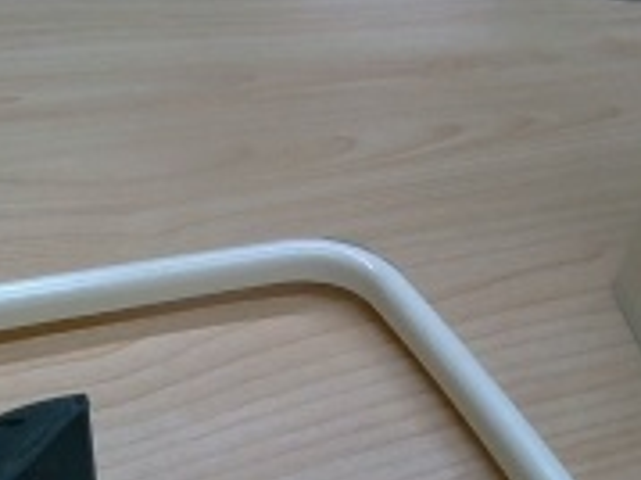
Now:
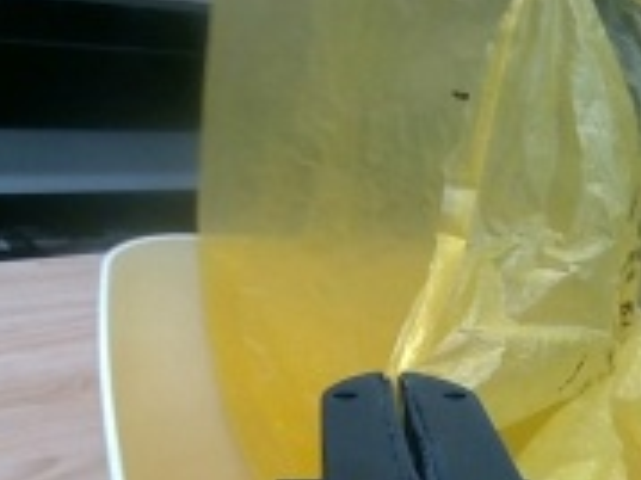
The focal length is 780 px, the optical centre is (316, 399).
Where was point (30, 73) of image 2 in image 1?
out of view
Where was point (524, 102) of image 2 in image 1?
out of view
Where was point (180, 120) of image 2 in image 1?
out of view
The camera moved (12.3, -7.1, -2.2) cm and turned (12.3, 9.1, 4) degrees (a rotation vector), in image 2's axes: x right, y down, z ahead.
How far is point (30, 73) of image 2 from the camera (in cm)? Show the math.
In image 1: out of view, so can't triangulate
Depth by eye ≈ 186.4 cm
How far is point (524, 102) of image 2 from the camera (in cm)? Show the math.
In image 1: out of view, so can't triangulate
Depth by eye ≈ 16.5 cm
